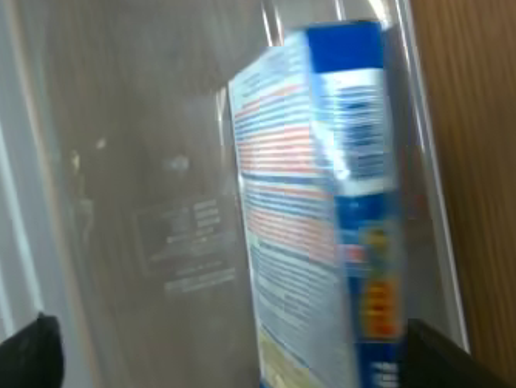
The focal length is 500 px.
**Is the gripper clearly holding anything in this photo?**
No, nothing clearly held

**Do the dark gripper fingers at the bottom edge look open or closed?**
Open

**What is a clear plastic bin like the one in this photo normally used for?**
Storing or holding things

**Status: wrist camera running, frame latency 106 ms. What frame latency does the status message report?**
106 ms

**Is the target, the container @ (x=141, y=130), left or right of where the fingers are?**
left

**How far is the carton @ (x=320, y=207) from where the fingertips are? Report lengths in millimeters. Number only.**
57

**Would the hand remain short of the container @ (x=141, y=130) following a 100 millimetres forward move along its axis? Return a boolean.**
true

